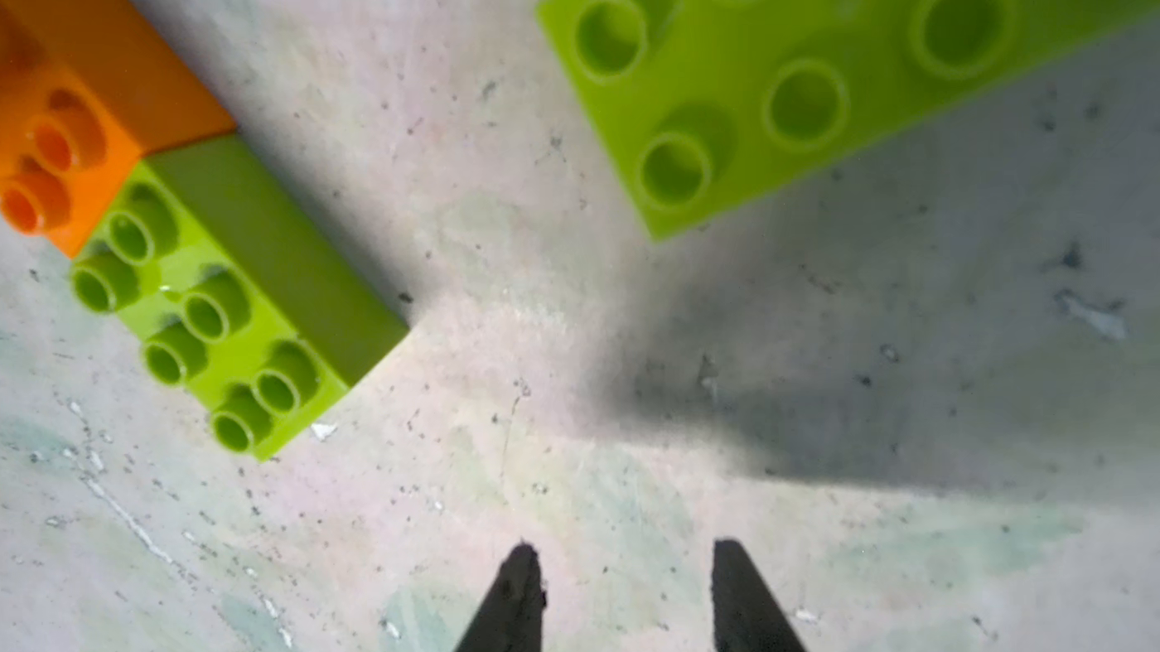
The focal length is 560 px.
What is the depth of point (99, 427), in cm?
15.3
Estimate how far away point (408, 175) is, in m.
0.101
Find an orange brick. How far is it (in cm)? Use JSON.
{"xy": [45, 83], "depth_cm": 8.8}
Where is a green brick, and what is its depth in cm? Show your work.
Location: (260, 325)
Edge pixels: (145, 363), (308, 220)
Span in the image = sqrt((308 - 145)**2 + (363 - 220)**2) = 217 px
True span ~ 4.1 cm
Depth = focal length * true span / span in the image = 560 * 4.1 / 217 = 10.6 cm
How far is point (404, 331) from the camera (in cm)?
11.4
